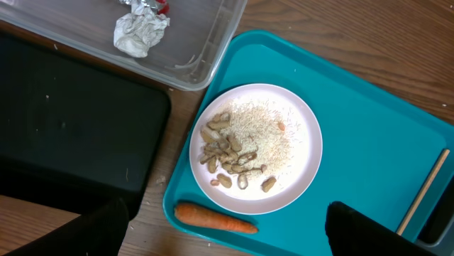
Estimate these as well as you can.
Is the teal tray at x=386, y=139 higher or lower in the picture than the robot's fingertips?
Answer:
In the picture, the teal tray at x=386, y=139 appears higher than the robot's fingertips.
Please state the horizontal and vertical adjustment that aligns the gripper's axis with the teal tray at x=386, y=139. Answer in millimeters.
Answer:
To line the gripper up with the teal tray at x=386, y=139 in its own frame, it should move 250 mm right and 101 mm down.
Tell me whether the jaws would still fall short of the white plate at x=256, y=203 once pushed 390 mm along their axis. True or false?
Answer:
False.
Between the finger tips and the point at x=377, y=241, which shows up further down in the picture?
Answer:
The point at x=377, y=241 is further down in the picture.
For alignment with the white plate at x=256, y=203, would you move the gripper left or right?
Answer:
Going by the photo, right.
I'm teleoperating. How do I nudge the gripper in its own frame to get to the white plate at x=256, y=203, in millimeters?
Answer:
It's 43 mm right, 178 mm down and 189 mm forward in the gripper's frame.
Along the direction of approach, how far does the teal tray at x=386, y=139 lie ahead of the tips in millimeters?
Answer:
244 mm forward.
